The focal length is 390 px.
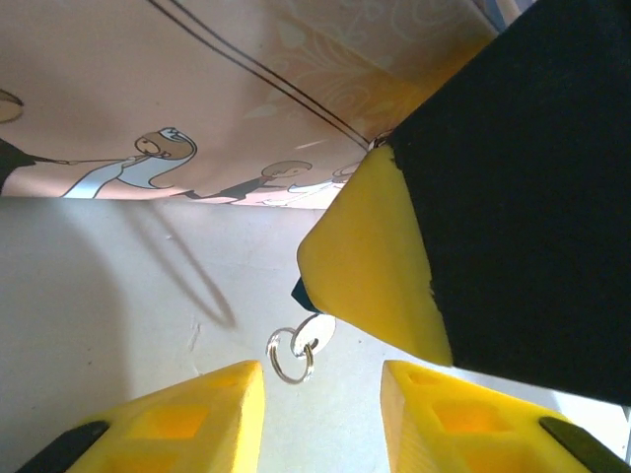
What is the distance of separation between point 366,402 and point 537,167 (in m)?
0.120

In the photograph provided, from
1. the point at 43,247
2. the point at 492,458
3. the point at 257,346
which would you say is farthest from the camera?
the point at 257,346

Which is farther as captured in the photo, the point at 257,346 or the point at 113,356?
the point at 257,346

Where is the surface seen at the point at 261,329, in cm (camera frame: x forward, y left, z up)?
(11.7, 1.6, -2.8)

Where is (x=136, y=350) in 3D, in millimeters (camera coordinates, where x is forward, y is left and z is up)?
(89, 41, -26)

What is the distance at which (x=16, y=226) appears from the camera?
0.078 metres

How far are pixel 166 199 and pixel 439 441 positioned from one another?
0.282 feet

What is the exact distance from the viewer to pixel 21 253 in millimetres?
78

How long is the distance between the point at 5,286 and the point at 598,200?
0.098 metres

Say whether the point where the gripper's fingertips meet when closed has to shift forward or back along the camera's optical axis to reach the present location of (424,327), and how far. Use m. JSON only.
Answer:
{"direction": "back", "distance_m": 0.034}

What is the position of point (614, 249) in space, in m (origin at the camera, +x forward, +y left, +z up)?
(0.041, -0.032, -0.001)

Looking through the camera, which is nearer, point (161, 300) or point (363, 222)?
point (363, 222)

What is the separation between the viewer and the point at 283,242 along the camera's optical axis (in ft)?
0.444

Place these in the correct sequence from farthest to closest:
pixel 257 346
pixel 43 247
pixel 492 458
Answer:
pixel 257 346
pixel 43 247
pixel 492 458

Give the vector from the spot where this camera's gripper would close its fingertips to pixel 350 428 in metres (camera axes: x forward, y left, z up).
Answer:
(0.039, -0.010, -0.031)

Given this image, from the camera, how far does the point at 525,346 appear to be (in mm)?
50

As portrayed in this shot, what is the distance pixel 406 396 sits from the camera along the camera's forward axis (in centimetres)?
7.1

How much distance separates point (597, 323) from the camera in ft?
0.142

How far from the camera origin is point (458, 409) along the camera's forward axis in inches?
2.77

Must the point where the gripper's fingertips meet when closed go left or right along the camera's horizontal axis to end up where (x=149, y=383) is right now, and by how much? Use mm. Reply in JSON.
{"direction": "left", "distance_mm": 40}

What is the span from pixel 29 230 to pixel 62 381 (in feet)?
0.105

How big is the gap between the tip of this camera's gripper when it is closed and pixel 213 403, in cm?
3.1

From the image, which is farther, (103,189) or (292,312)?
(292,312)

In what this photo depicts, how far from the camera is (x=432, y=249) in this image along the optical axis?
2.23 inches

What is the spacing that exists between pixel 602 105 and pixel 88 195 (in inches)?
3.69

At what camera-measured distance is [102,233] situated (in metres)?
0.091
